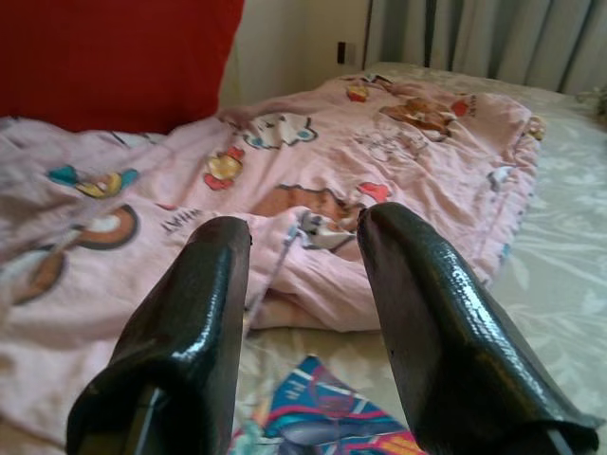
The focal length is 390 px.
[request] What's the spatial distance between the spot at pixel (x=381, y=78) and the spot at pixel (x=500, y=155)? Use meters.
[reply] 0.415
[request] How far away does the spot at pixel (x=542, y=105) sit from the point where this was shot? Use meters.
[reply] 0.978
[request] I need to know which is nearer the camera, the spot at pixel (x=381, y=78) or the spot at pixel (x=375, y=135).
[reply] spot at pixel (x=375, y=135)
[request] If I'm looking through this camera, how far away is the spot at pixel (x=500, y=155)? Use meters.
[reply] 0.730
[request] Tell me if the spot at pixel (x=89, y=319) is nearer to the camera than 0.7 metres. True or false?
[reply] true
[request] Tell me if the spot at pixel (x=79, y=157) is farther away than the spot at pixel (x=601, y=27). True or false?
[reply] false
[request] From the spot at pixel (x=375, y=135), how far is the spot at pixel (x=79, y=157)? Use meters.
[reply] 0.538
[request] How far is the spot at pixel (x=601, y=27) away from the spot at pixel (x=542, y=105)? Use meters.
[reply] 0.257
